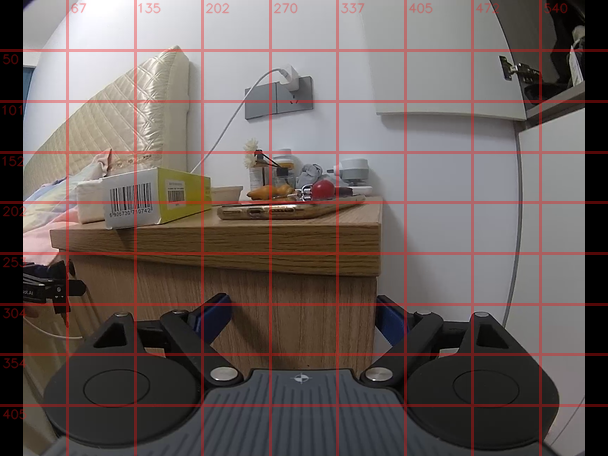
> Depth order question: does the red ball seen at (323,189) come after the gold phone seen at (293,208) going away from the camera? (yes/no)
Yes.
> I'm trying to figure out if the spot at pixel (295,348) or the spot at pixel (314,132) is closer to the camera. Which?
The spot at pixel (295,348).
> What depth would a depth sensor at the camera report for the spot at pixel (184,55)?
0.574 meters.
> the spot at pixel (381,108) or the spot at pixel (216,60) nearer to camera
The spot at pixel (381,108).
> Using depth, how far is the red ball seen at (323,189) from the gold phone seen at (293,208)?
0.225 meters.
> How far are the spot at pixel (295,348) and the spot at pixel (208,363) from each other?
0.092 meters.
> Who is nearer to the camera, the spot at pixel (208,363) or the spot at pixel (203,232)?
The spot at pixel (208,363).
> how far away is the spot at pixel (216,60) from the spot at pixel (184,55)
0.114 meters.
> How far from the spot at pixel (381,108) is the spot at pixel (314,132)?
0.155 meters.
